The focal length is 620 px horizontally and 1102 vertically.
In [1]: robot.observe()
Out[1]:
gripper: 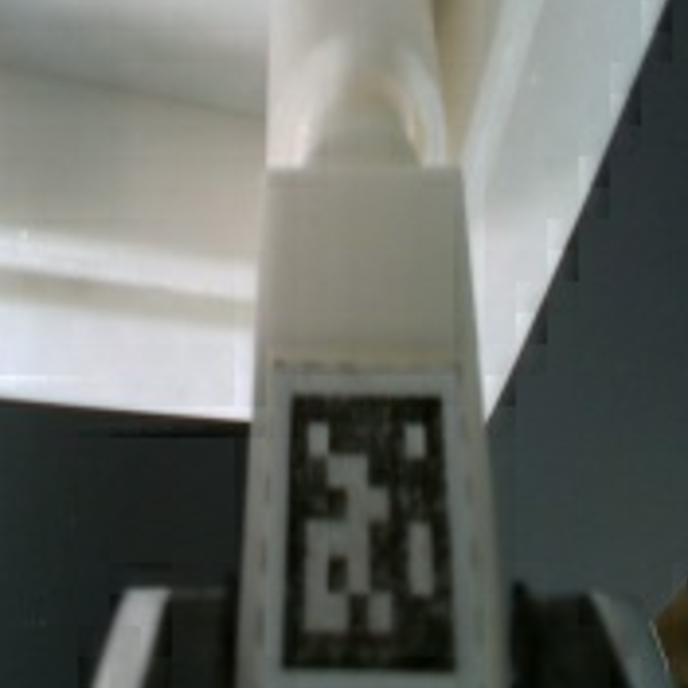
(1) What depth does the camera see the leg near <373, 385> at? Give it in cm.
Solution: Roughly 7.5 cm.
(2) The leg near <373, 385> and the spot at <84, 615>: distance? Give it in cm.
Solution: My estimate is 22.8 cm.
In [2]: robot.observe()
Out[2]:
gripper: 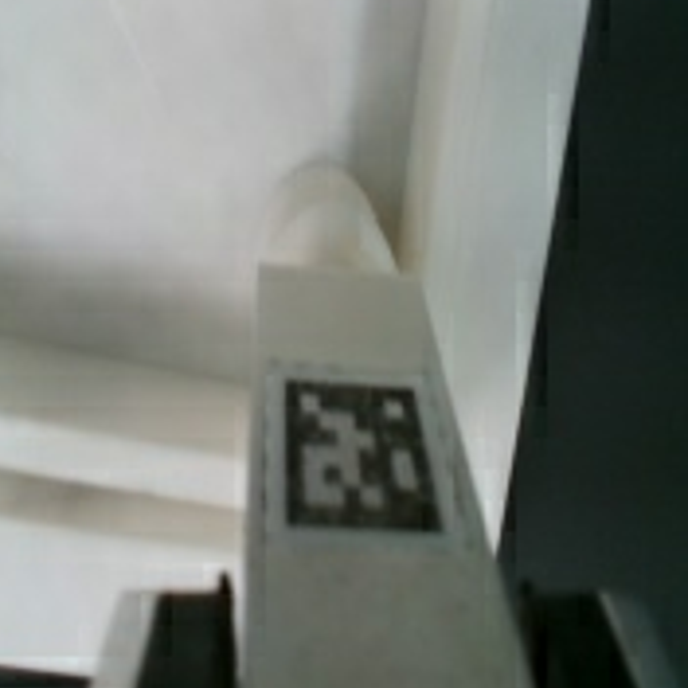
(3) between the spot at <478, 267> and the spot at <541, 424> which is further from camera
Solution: The spot at <541, 424>, by depth.
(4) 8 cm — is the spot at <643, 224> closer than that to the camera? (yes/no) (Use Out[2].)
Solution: No.
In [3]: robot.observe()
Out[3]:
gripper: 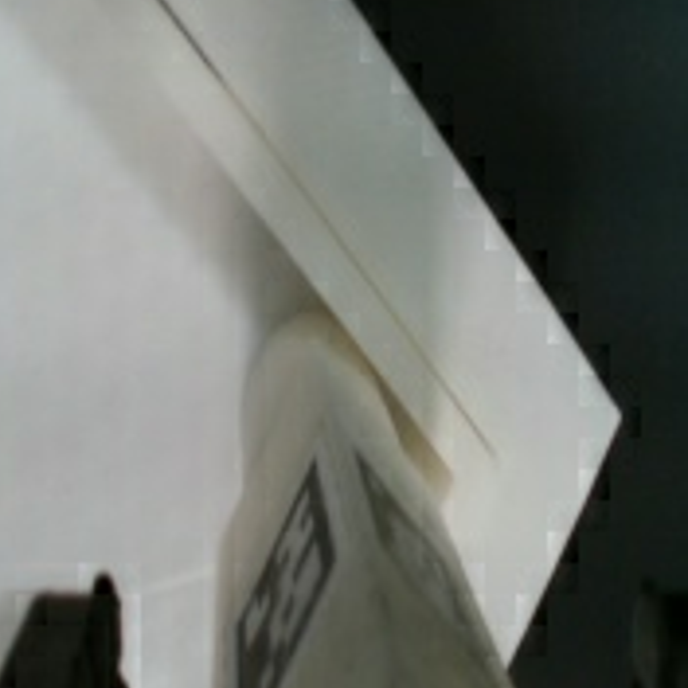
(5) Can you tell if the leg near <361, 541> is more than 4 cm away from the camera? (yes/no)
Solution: Yes.
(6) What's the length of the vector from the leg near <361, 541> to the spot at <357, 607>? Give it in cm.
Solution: They're about 0.7 cm apart.
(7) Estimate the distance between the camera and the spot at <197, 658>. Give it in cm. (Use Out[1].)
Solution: About 7.4 cm.
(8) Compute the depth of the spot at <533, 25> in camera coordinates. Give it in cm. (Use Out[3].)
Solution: Its depth is about 14.2 cm.
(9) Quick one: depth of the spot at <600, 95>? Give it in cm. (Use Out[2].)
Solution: Close to 15.8 cm.
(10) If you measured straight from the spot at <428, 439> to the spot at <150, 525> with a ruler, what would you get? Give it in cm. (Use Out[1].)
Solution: Roughly 18.0 cm in a straight line.
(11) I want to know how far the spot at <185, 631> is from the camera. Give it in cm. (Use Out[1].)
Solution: Depth: 7.7 cm.
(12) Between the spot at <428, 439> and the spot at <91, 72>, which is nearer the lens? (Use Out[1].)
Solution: Pretty sure it's the spot at <428, 439>.
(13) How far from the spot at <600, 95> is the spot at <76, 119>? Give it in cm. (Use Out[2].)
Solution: Around 12.7 cm.
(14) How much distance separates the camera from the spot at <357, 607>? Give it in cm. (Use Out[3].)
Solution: Close to 6.9 cm.
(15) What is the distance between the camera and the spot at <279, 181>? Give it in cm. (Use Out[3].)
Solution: Roughly 11.0 cm.
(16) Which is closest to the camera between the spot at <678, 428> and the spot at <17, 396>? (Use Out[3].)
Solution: The spot at <17, 396> is closest.
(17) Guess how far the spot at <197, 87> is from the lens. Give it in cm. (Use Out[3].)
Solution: Around 10.5 cm.
